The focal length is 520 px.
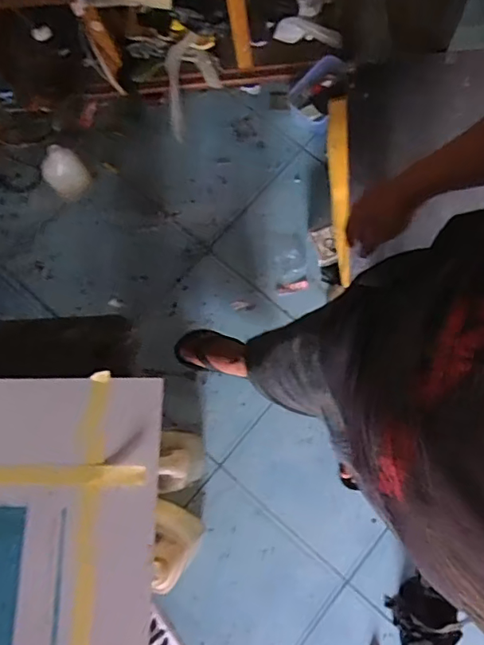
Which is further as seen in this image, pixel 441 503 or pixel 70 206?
pixel 70 206

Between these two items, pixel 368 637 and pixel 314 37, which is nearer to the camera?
pixel 368 637

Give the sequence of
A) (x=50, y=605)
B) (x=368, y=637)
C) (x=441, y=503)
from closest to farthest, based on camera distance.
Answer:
(x=441, y=503) → (x=50, y=605) → (x=368, y=637)

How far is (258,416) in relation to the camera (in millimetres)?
1279

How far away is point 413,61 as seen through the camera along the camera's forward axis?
973 mm

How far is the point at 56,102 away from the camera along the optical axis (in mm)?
1536

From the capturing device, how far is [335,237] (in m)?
1.316

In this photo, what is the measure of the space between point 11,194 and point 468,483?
144.9 centimetres

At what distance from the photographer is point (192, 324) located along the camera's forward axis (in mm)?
1382

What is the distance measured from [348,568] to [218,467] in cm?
38.0

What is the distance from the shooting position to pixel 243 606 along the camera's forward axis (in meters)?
1.251

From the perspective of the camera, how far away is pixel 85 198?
56.21 inches

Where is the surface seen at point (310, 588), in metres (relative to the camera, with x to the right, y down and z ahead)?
(0.165, 0.609, 1.245)

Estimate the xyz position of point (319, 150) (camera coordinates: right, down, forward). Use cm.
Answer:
(23.1, -50.7, 149.7)

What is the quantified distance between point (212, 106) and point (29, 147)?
0.546 meters

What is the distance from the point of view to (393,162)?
1.160 meters

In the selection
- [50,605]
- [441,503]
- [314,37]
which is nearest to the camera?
[441,503]

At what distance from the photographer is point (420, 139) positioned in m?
1.096

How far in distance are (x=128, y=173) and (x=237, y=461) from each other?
2.698ft

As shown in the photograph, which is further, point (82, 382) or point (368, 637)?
point (368, 637)

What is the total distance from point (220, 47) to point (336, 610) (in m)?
1.460

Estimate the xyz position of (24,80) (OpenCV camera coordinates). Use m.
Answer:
(-0.609, -0.690, 1.506)

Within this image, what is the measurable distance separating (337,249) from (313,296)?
143 millimetres
